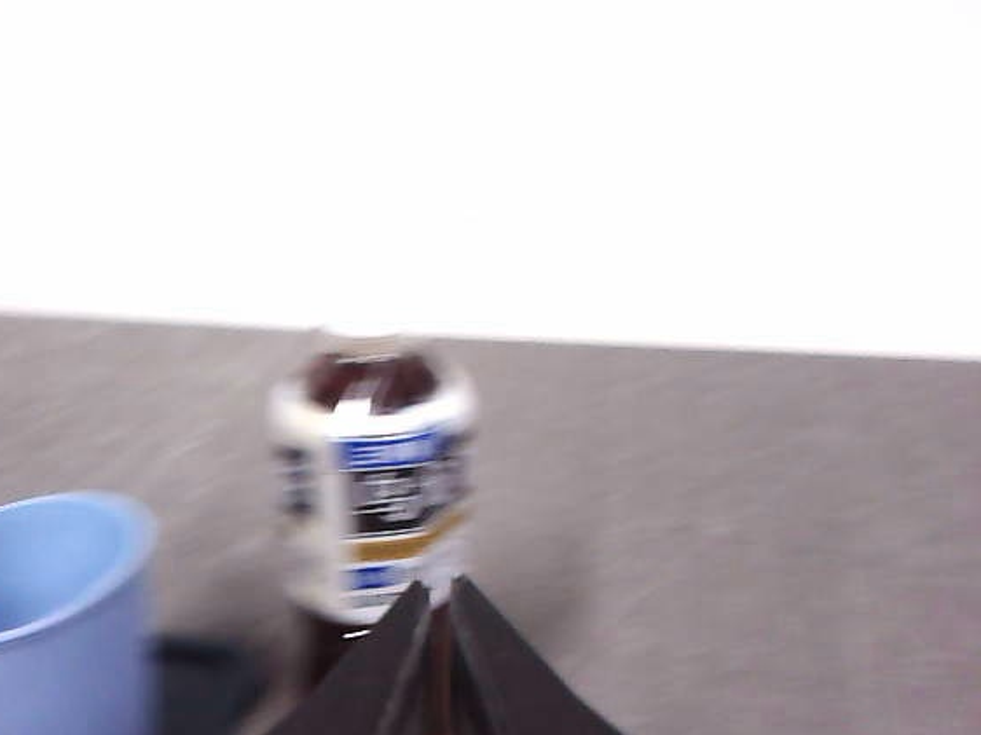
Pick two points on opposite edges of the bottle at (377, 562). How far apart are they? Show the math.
Real size ≈ 5.6 cm
Edge pixels: (294, 556), (461, 568)
Apparent size = √((461 - 294)² + (568 - 556)²) = 167 px
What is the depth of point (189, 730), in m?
0.335
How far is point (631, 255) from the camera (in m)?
0.675
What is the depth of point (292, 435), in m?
0.238
